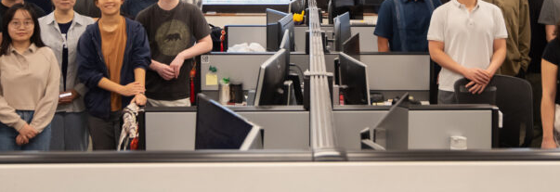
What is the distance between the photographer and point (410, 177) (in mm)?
1239

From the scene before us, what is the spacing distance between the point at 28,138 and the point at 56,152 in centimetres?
172

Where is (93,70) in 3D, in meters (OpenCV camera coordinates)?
(-0.81, -0.11, 3.03)

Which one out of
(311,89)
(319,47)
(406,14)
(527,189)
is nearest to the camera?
(527,189)

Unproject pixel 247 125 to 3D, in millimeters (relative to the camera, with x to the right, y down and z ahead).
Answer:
(-72, 66, 1546)

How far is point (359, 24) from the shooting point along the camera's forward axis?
539cm

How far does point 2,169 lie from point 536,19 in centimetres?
333

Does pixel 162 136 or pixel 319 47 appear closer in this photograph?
pixel 162 136

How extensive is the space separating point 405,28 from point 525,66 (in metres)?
0.71

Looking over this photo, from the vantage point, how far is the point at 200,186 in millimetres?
1258

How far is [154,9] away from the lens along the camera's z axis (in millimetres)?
3353

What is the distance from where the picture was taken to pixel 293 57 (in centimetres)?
361

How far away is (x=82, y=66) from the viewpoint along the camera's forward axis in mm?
3032

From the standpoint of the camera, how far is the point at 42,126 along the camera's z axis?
2.91 meters

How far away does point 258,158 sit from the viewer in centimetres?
126

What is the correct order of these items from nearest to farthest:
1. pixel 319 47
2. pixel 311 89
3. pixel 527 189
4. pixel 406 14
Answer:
1. pixel 527 189
2. pixel 311 89
3. pixel 319 47
4. pixel 406 14

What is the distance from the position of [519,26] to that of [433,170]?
2746 millimetres

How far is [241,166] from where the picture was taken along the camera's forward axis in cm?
125

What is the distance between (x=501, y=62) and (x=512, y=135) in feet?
1.40

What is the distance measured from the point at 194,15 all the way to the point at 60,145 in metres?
0.88

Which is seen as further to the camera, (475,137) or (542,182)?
(475,137)

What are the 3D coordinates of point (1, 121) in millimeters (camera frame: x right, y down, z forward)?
(-1134, 101, 2855)

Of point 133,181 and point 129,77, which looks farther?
point 129,77
